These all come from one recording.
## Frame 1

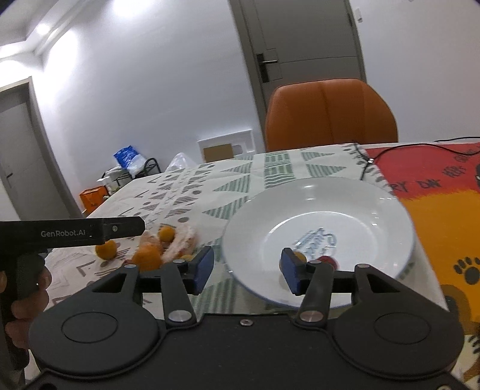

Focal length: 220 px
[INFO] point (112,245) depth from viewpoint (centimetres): 31
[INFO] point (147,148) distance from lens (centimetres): 192
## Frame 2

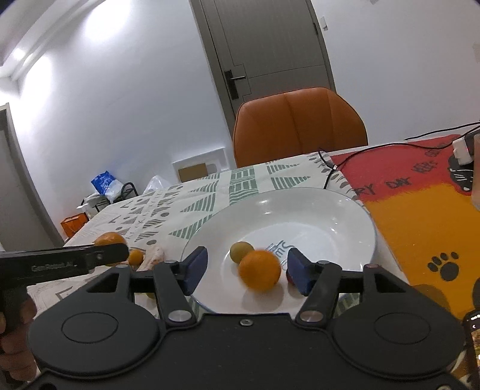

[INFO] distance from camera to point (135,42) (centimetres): 134
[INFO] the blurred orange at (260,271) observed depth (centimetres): 19
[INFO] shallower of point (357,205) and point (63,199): point (357,205)
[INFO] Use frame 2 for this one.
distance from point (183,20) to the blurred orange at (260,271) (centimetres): 188
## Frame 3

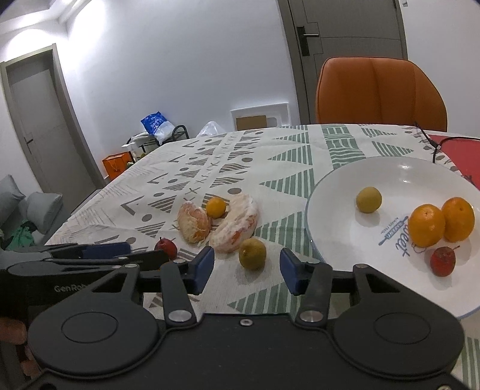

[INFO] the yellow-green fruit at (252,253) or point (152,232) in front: yellow-green fruit at (252,253)
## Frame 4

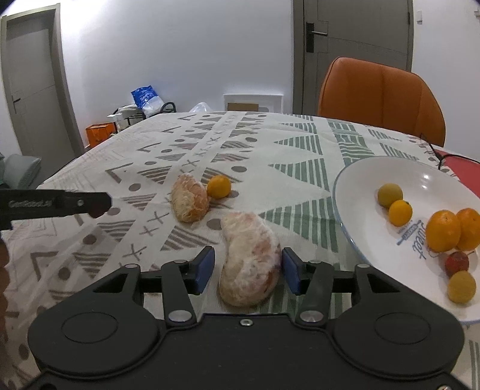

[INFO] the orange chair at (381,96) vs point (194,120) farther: orange chair at (381,96)
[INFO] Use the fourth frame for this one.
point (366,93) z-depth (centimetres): 59
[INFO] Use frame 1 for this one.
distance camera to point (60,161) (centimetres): 202
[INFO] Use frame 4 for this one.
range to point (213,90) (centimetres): 163
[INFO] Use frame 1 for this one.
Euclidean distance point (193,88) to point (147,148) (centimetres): 72
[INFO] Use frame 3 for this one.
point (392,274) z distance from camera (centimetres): 15
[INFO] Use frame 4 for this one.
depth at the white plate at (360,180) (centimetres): 20
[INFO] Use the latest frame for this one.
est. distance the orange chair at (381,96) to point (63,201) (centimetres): 82
